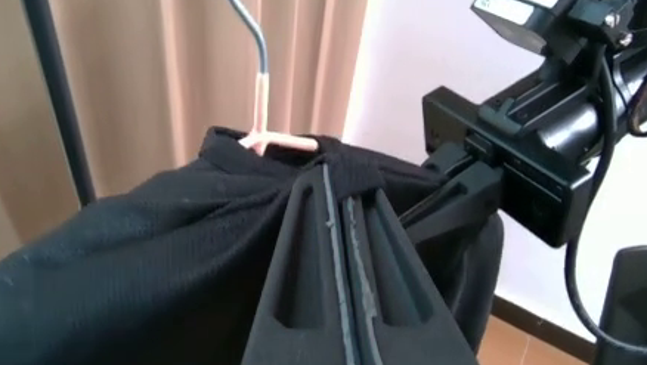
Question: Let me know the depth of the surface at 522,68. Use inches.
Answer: 47.5 inches

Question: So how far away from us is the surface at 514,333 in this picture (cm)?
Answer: 154.4 centimeters

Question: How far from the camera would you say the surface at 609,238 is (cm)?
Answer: 127.4 centimeters

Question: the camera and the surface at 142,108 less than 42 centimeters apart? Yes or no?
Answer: no

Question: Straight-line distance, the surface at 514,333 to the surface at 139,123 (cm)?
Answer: 133.1 centimeters

